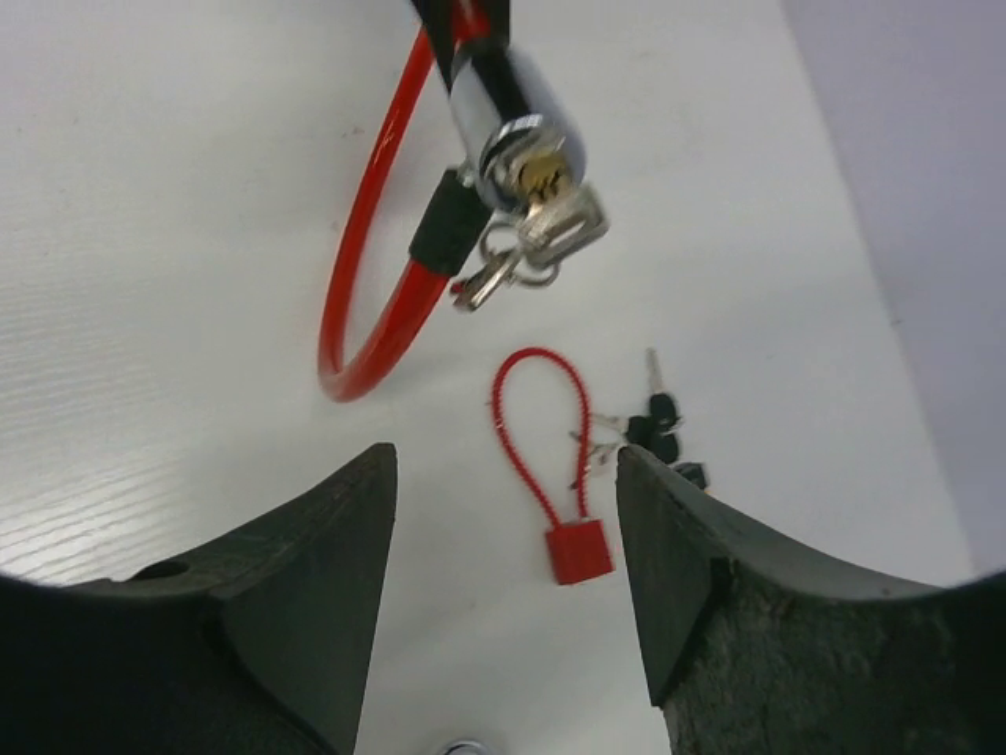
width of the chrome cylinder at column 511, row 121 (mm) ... 23
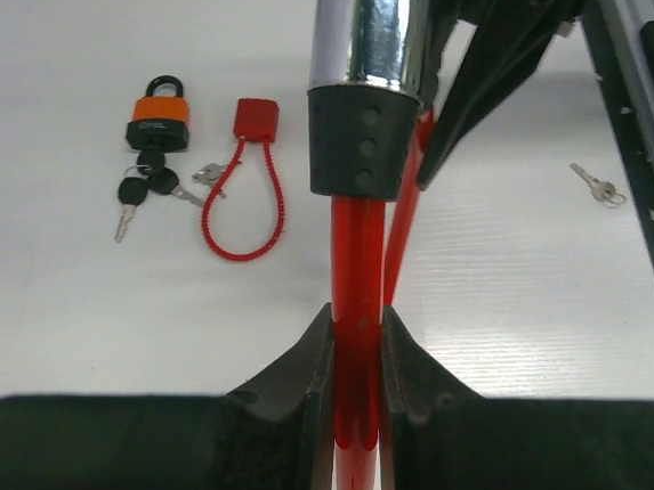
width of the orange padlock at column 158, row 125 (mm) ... 42
